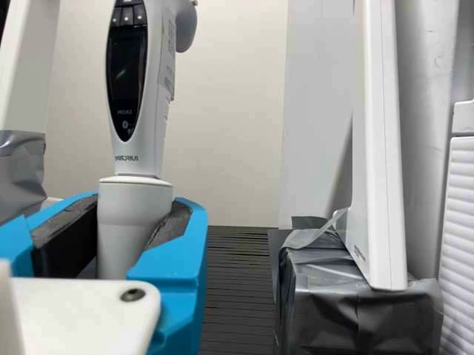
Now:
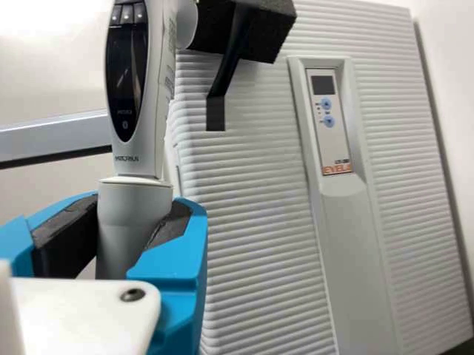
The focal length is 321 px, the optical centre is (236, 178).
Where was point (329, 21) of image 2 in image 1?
out of view
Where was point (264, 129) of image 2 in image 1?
out of view
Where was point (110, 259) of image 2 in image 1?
on the gripper
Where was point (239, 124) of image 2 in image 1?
out of view
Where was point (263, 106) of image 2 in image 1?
out of view
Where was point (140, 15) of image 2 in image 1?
moved
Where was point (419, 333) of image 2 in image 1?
out of view
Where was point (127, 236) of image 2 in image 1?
moved
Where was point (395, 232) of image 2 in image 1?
out of view
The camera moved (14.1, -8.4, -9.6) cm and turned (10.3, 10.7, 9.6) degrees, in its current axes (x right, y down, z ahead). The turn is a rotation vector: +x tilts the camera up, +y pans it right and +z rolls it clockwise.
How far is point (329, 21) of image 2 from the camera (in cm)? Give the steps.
Match in image 1: out of view, so can't triangulate
Estimated depth ≈ 37.0 cm
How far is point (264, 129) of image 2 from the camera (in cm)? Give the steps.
Match in image 1: out of view, so can't triangulate
Estimated depth ≈ 32.6 cm
